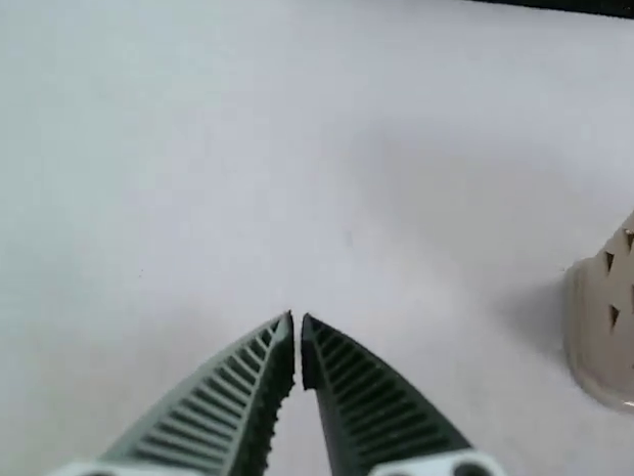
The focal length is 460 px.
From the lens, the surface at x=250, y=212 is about 23 cm away.
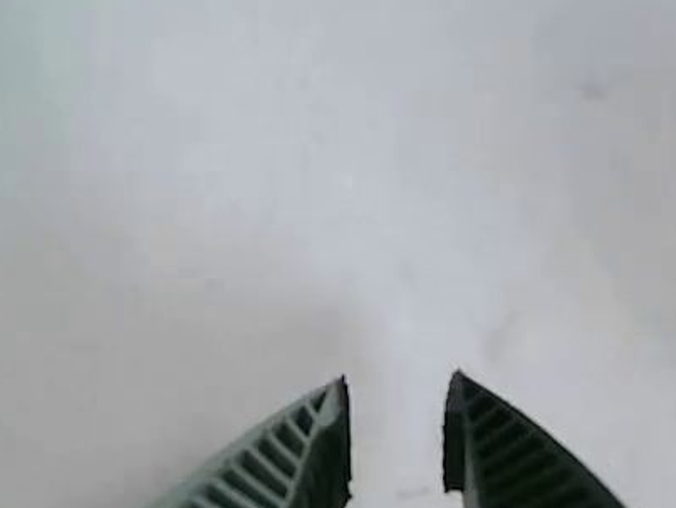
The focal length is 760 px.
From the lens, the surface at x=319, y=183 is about 16 cm away.
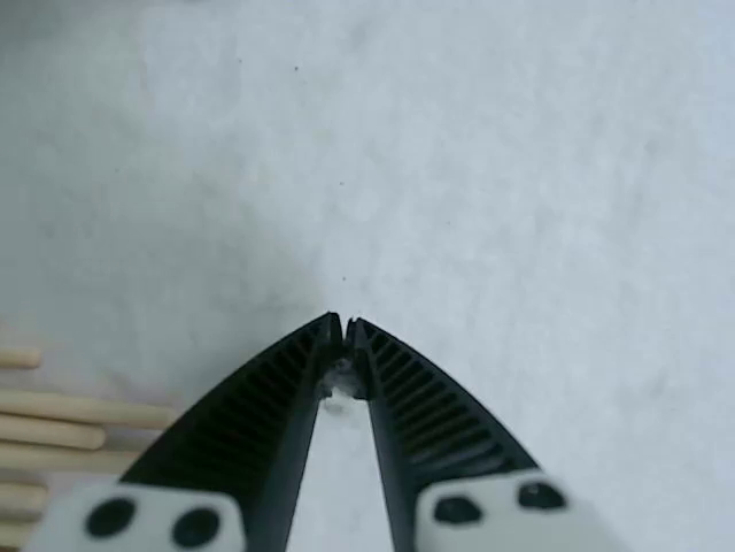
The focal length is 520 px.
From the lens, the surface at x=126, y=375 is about 16 cm away.
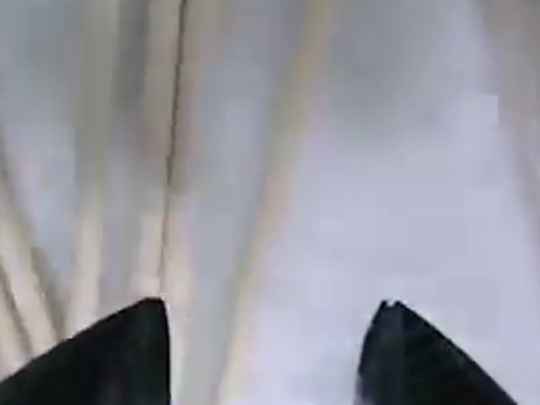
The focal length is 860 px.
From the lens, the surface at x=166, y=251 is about 19 cm away.
